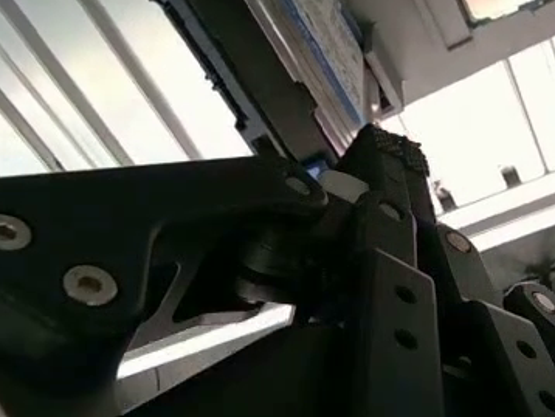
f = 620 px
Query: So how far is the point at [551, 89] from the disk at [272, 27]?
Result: 8 inches.
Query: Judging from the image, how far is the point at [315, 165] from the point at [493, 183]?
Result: 8 inches.
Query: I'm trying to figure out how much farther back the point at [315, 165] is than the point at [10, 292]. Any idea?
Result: 4 inches.
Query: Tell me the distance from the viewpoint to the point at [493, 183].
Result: 14 inches.
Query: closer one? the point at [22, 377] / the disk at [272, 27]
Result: The point at [22, 377].
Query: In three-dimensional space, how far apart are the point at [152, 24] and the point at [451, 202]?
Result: 8 inches.
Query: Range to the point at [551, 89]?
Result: 12 inches.
